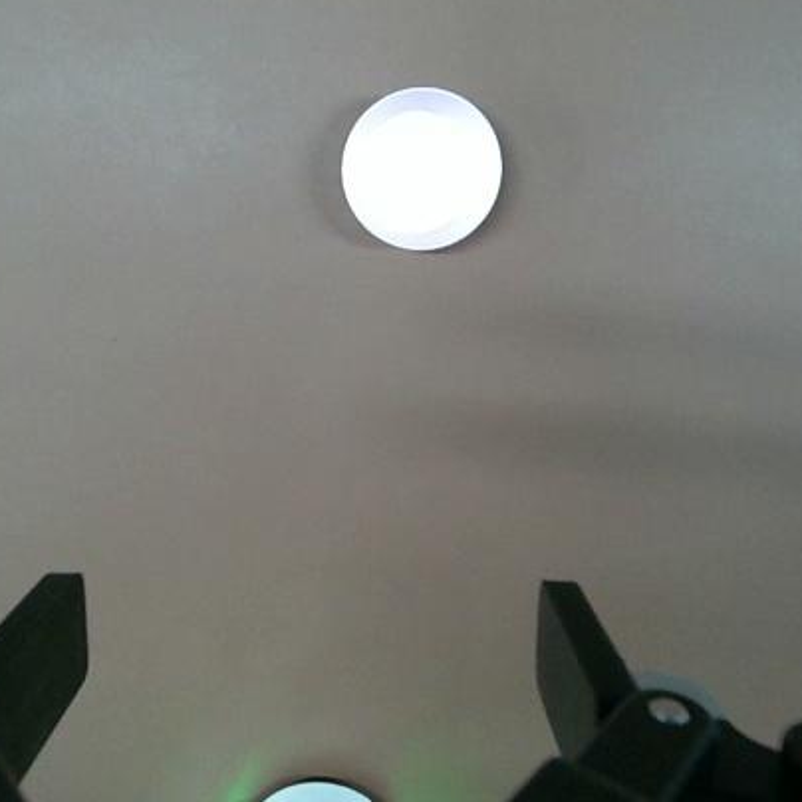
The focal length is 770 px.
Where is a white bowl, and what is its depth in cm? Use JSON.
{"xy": [419, 169], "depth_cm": 61.5}
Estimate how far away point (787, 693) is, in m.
0.679
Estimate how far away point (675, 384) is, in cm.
64.1
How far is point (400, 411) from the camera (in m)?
0.655
